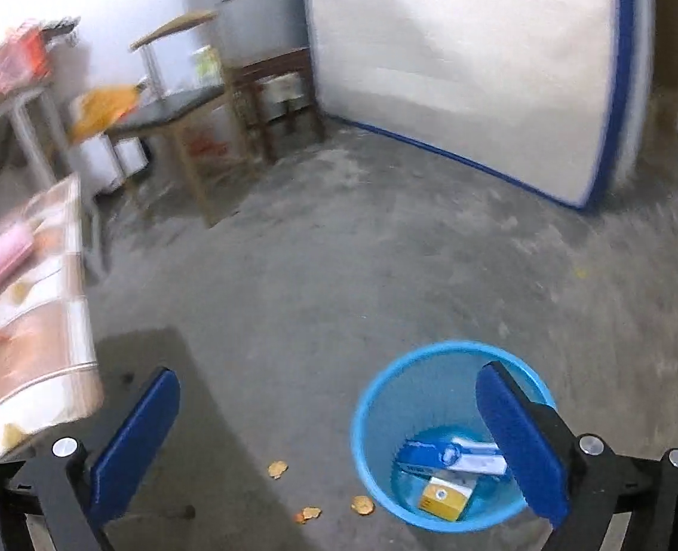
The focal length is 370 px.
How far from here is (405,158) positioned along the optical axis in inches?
53.21

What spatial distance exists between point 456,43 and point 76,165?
178.8 cm

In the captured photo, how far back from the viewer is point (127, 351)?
2.741ft

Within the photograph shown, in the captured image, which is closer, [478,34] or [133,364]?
[133,364]

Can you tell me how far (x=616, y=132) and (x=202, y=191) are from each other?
51.83 inches

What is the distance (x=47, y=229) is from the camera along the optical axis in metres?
0.362

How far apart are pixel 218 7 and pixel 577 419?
2077 mm

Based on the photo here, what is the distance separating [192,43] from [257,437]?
2.300 m

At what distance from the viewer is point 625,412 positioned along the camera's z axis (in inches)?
20.21

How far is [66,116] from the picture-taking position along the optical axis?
1.629 metres

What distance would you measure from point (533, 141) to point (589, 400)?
0.784 metres

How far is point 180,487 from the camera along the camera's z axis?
1.835 ft

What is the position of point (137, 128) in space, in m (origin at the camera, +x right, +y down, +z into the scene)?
(-0.648, -0.474, 0.992)

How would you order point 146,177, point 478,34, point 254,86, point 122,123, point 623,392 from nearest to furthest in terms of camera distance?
point 623,392 → point 478,34 → point 122,123 → point 254,86 → point 146,177

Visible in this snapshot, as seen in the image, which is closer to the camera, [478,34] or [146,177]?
[478,34]

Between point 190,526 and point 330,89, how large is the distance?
1.815m

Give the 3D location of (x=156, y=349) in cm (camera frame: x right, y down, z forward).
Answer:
(-45.9, 18.8, 83.3)

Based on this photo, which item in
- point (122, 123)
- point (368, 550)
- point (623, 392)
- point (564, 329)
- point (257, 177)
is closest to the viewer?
point (368, 550)

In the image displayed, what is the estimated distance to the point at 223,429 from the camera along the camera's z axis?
0.652 meters

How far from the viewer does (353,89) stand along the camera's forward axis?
153.6 centimetres

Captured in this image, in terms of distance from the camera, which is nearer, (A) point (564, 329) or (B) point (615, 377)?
(B) point (615, 377)

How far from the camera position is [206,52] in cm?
163.6

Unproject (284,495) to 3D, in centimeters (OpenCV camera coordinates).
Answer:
(-8.9, 37.5, 54.2)
